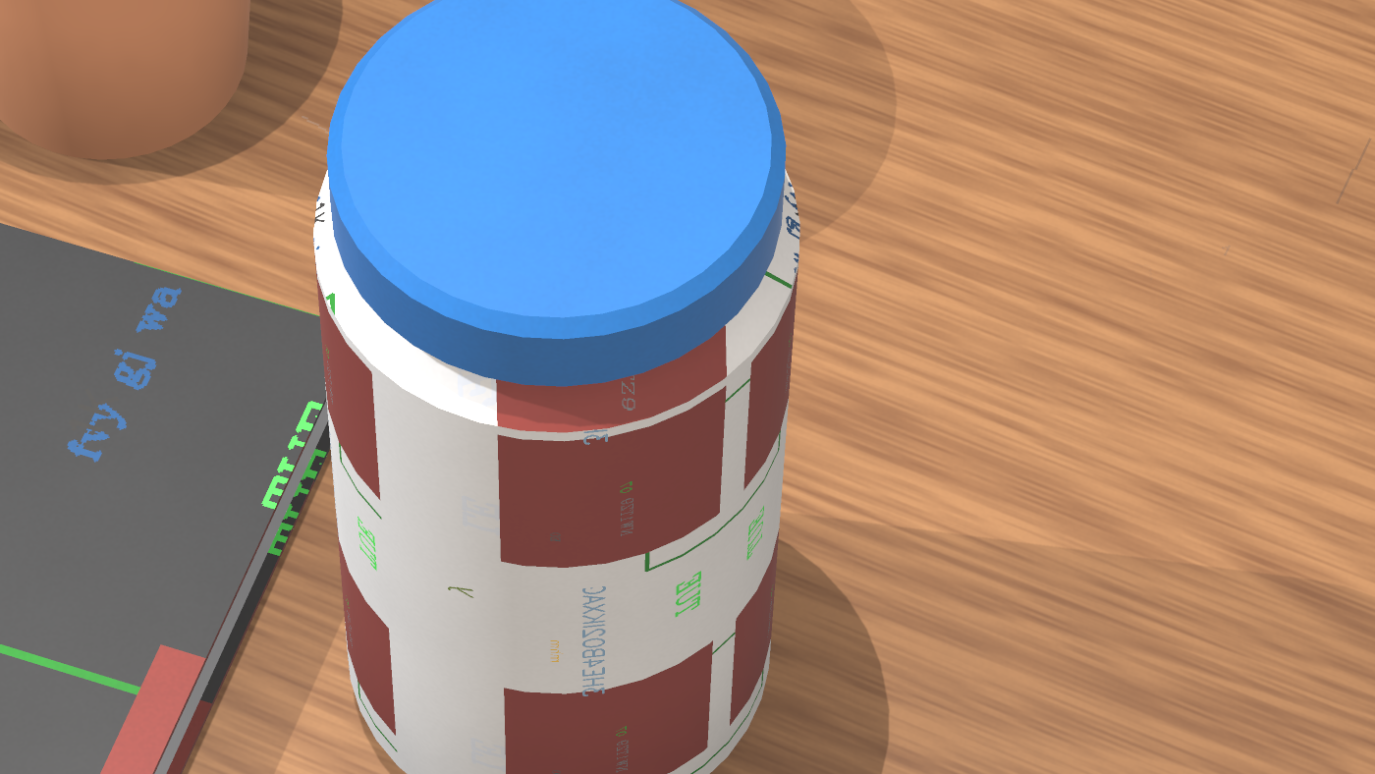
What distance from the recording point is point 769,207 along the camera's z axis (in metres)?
0.58

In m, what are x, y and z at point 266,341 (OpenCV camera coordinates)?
(-0.068, -0.007, 0.717)

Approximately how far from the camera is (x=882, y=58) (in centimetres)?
77.1

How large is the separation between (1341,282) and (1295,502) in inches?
1.79

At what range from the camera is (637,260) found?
578mm

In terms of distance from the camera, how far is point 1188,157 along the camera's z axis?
76.1 cm

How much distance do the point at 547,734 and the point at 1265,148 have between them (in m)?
0.19

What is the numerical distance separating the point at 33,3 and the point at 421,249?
0.525ft

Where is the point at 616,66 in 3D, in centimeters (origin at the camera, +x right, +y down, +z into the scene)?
(-1.0, -4.3, 59.6)

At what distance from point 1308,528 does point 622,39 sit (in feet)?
0.58

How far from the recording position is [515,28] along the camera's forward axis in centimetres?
59.9

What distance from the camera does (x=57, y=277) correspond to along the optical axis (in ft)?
2.37

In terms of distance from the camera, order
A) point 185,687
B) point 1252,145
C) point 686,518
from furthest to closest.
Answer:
point 1252,145 → point 185,687 → point 686,518

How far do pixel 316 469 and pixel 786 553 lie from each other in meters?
0.08

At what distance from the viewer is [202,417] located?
708mm

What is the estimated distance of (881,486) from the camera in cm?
72.2

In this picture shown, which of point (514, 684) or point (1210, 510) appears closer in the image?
point (514, 684)

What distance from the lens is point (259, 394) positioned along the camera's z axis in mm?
711

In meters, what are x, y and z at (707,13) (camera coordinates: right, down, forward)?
(0.004, -0.066, 0.776)

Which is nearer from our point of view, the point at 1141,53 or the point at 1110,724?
the point at 1110,724

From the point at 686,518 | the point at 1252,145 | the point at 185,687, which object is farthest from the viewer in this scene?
the point at 1252,145

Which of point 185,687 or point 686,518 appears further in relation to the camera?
point 185,687

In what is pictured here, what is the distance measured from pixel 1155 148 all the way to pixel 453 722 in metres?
0.18
